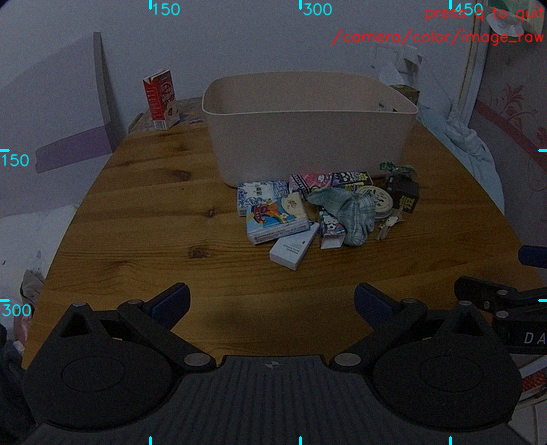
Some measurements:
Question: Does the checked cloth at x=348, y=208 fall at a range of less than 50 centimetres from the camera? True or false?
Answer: True.

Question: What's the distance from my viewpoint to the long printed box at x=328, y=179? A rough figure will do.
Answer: 33 centimetres.

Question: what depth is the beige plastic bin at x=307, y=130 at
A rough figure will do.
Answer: 28 centimetres.

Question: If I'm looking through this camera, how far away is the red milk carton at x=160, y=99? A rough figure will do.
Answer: 46 centimetres.

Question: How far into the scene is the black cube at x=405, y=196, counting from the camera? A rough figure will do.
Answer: 31 centimetres.

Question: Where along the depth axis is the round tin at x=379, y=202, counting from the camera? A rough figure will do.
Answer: 30 centimetres.

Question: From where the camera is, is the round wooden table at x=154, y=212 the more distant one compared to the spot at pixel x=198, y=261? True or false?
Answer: True.

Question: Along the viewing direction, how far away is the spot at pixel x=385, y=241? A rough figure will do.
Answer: 29 centimetres.

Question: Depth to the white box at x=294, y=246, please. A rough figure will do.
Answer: 26 centimetres.

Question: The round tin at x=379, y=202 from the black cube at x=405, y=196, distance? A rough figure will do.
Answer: 4 centimetres.

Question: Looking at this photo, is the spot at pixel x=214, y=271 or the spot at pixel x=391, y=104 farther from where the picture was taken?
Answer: The spot at pixel x=391, y=104.

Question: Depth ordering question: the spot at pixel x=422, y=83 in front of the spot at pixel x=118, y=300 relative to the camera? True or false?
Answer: False.

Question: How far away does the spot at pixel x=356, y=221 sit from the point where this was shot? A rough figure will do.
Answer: 26 centimetres.

